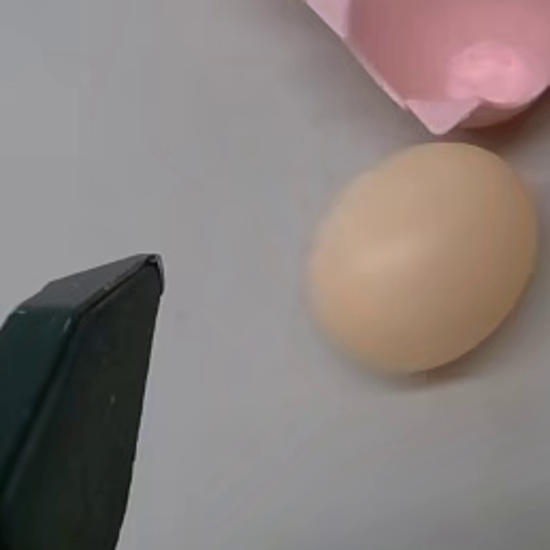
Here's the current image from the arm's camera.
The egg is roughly 2 inches across.
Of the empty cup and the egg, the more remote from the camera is the empty cup.
